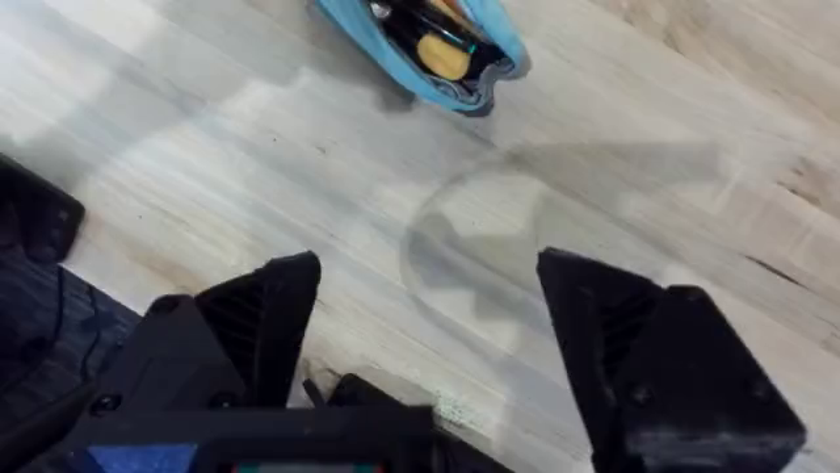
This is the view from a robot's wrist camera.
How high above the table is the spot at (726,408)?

0.34 meters

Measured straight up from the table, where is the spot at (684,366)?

0.33 meters

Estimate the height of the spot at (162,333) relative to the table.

0.32 meters

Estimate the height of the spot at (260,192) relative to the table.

0.00 meters

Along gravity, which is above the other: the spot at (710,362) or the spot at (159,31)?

The spot at (710,362)

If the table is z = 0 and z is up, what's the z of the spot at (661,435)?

0.34 meters

